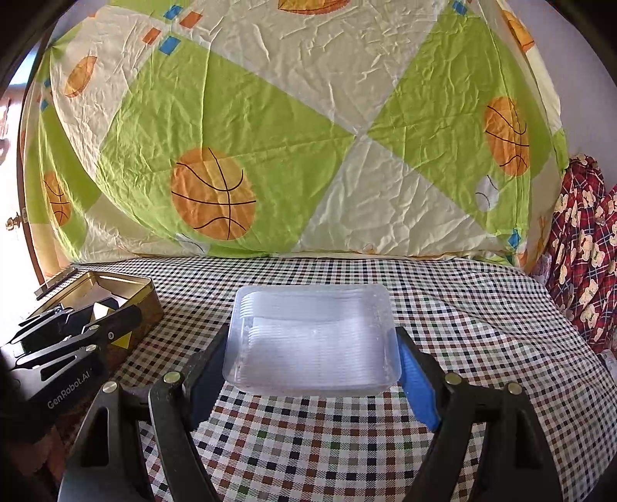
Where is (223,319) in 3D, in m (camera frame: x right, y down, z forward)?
(-0.108, 0.065, 0.272)

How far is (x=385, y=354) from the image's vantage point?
0.319ft

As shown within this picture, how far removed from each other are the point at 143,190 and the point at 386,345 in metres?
0.455

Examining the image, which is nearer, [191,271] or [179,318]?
[179,318]

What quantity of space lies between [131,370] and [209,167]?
0.308 m

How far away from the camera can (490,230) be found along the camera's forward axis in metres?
0.355

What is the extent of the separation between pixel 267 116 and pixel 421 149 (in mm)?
243

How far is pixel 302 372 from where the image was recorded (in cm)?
9.6

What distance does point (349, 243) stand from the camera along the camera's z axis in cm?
38.9

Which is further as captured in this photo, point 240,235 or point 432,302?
point 240,235

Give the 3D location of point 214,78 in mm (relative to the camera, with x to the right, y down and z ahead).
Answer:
(-152, -296, 264)

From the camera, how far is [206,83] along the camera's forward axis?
0.875ft

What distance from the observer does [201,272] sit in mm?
380

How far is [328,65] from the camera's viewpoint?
0.262 m

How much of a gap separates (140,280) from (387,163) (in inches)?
15.72

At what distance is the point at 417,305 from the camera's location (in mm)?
283

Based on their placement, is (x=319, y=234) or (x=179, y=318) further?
(x=319, y=234)
